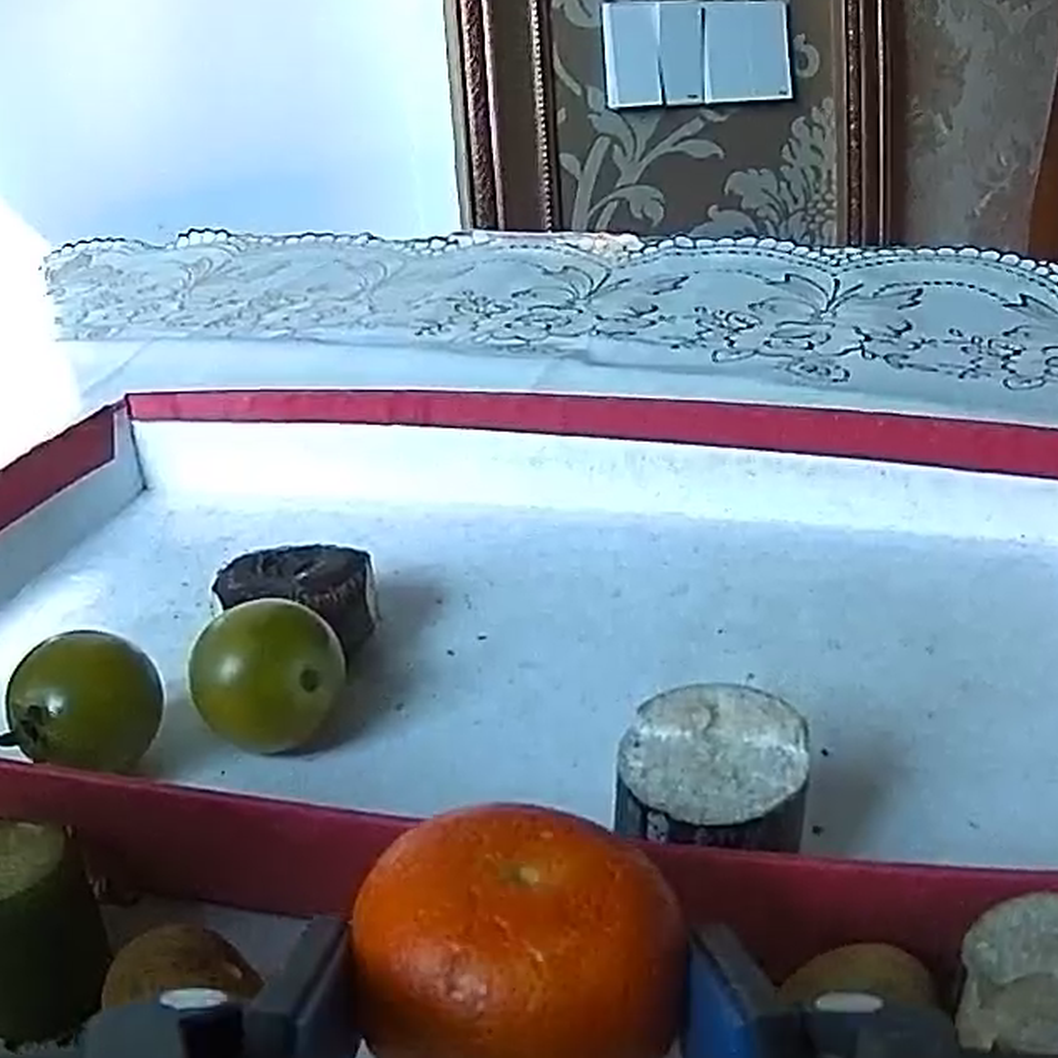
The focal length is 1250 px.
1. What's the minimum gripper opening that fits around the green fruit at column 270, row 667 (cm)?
3.2 cm
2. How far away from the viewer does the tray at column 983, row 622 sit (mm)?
297 mm
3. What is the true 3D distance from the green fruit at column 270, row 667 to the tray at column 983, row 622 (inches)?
6.8 in
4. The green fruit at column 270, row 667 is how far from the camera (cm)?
25.9 cm
